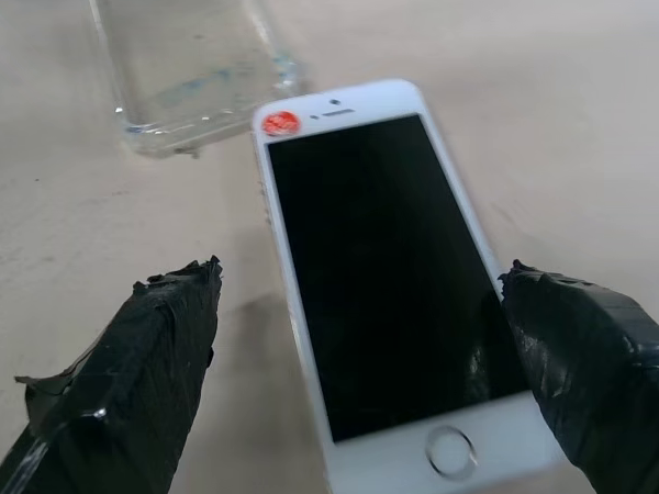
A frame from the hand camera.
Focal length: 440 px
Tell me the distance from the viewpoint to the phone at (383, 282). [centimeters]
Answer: 11.3 cm
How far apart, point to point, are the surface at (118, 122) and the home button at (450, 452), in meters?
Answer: 0.146 m
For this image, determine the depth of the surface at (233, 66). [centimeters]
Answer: 15.8 cm
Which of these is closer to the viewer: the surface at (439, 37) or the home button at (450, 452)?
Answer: the home button at (450, 452)
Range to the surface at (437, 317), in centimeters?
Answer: 10.9 cm
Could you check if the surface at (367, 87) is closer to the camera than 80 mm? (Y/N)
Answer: N
